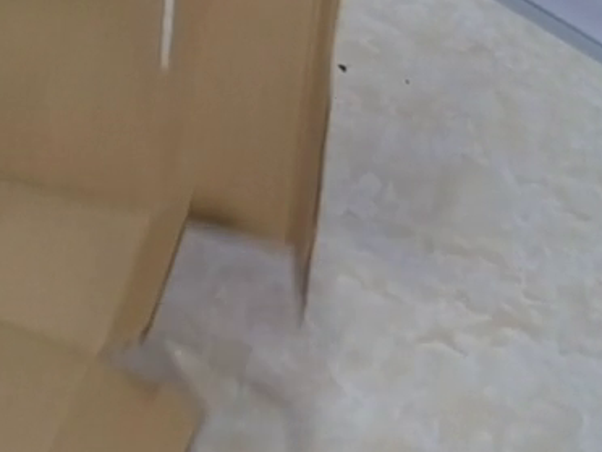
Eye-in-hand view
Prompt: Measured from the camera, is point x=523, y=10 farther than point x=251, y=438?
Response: Yes.

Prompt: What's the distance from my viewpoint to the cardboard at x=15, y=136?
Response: Approximately 362 mm.

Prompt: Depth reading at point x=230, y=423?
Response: Approximately 380 mm.

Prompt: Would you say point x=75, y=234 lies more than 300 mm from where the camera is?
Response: Yes.

